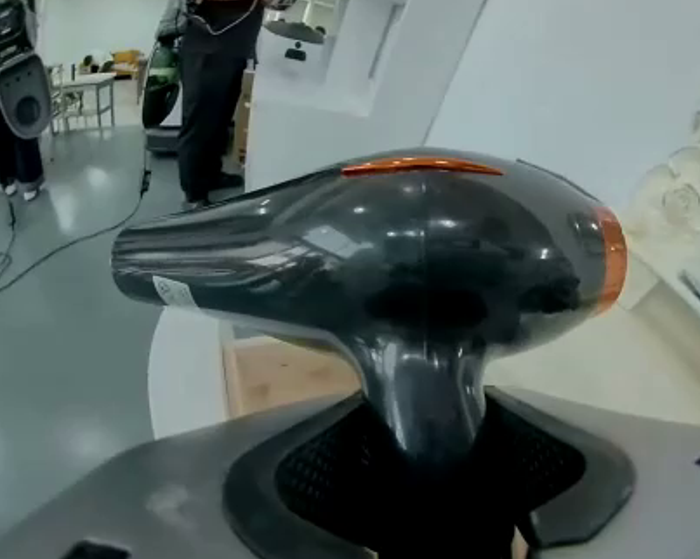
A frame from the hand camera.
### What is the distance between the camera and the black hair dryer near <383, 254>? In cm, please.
Maybe 7.8 cm.

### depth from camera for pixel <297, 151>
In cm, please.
It's roughly 77.1 cm from the lens.

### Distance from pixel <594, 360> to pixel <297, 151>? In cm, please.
About 85.8 cm apart.

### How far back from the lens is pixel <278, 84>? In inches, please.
That's 32.9 in.

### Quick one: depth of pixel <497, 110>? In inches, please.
I'd say 21.8 in.

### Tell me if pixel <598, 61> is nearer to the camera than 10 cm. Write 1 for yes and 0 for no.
0

